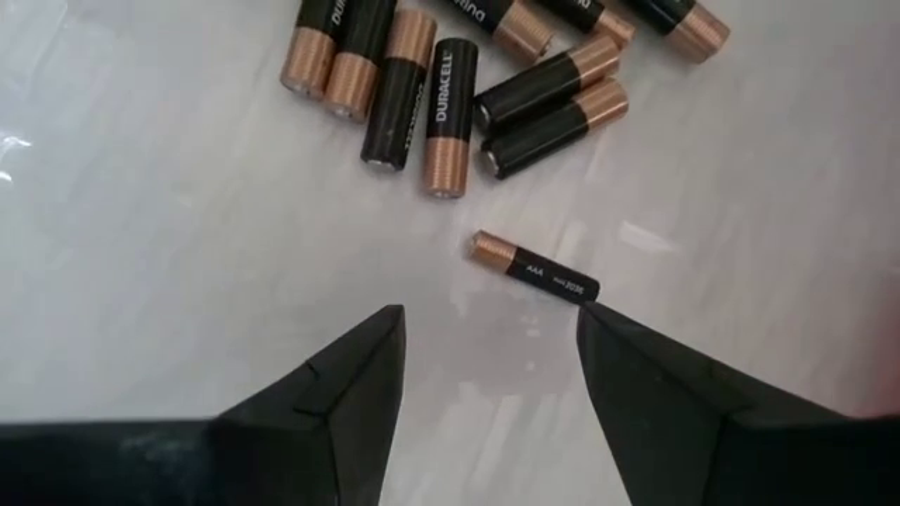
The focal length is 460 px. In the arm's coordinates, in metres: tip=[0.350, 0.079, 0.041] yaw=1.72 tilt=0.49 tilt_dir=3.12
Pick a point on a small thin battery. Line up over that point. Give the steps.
Small thin battery: at (504, 257)
Spot straight below the gripper: (469, 321)
Gap right in the picture ≈ 0.010 m
Gap up in the picture ≈ 0.020 m
Picture right, in the arm's axes = (cos(yaw), sin(yaw)) = (cos(1.72), sin(1.72)) = (-0.149, 0.989)
Picture up, in the arm's axes = (-sin(yaw), cos(yaw)) = (-0.989, -0.149)
Move = gap right × picture right + gap up × picture up = 0.010 × (-0.149, 0.989) + 0.020 × (-0.989, -0.149) = (-0.021, 0.007) m
Goal = tip + move = (0.350, 0.079) + (-0.021, 0.007) = (0.329, 0.086) m
Distance to move = √((-0.021)² + 0.007²) = 0.022 m
Already lined up (within 0.02 m)? 0.022 ≥ 0.02, so no
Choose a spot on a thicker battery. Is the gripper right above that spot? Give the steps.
Thicker battery: at (355, 54)
Spot straight below the gripper: (469, 321)
Gap right in the picture ≈ -0.038 m
Gap up in the picture ≈ 0.079 m
Picture right, in the arm's axes = (cos(yaw), sin(yaw)) = (cos(1.72), sin(1.72)) = (-0.149, 0.989)
Picture up, in the arm's axes = (-sin(yaw), cos(yaw)) = (-0.989, -0.149)
Move = gap right × picture right + gap up × picture up = -0.038 × (-0.149, 0.989) + 0.079 × (-0.989, -0.149) = (-0.072, -0.049) m
Goal = tip + move = (0.350, 0.079) + (-0.072, -0.049) = (0.278, 0.030) m
Distance to move = √((-0.072)² + (-0.049)²) = 0.087 m
Lined up (within 0.02 m)? 0.087 ≥ 0.02, so no
